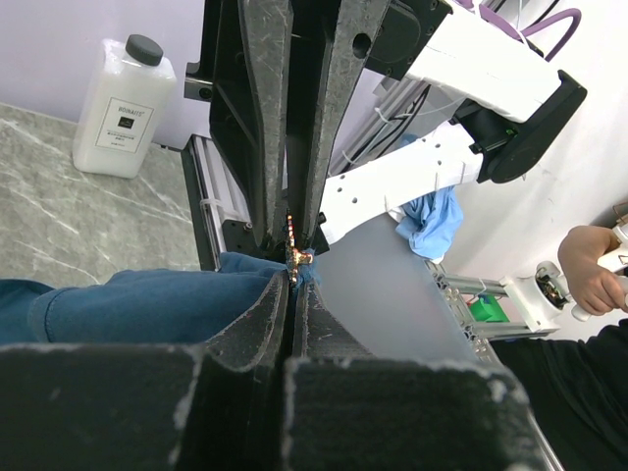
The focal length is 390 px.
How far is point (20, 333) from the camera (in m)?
0.312
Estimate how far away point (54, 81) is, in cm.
50.6
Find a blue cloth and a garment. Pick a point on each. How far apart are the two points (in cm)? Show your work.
Blue cloth: pixel (433, 220), depth ≈ 82.7 cm
Garment: pixel (574, 382), depth ≈ 86.1 cm
Offset in the image plane ≈ 49.5 cm
Depth offset = 86.1 - 82.7 = 3.4 cm
Distance = √(offset in the image plane² + depth offset²) = √(49.5² + 3.4²) = 49.6 cm
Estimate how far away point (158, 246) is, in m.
0.474
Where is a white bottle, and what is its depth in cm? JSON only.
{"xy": [133, 80], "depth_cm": 40.5}
